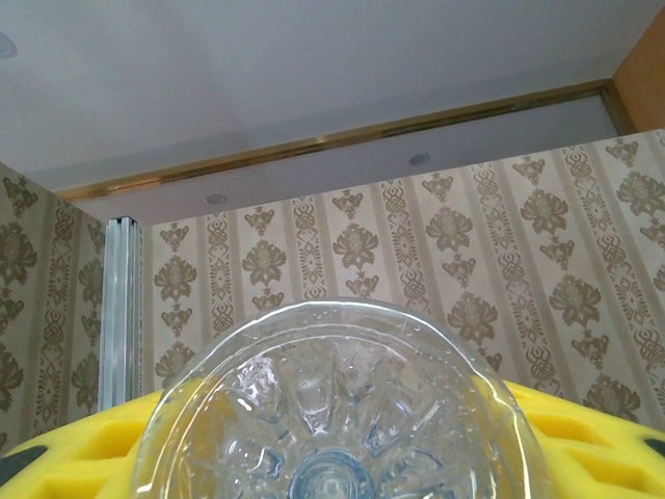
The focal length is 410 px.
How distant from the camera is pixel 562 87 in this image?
84.40 inches

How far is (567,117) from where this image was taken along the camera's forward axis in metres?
2.21

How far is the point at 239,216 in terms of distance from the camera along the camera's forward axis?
64.2 cm

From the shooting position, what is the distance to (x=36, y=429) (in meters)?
0.44

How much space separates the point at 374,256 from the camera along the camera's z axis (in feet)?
1.97

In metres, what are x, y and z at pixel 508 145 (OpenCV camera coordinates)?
(0.942, -0.574, 2.198)

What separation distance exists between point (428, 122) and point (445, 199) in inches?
68.45

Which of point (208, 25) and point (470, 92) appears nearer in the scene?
point (208, 25)

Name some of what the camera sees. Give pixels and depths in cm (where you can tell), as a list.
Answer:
- ceiling [311,73]: 170.2 cm
- patterned wall [415,240]: 59.9 cm
- clear bottle [334,421]

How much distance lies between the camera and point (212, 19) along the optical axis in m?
1.38

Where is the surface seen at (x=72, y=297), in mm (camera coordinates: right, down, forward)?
(-347, 63, 527)

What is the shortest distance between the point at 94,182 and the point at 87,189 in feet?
0.33

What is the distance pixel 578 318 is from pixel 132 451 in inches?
23.61

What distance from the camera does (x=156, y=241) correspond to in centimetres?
64.5

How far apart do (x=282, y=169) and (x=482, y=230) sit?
5.935 feet

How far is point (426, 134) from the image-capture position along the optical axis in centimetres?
225.3

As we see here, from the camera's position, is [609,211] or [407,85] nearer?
[609,211]

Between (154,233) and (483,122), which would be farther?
(483,122)
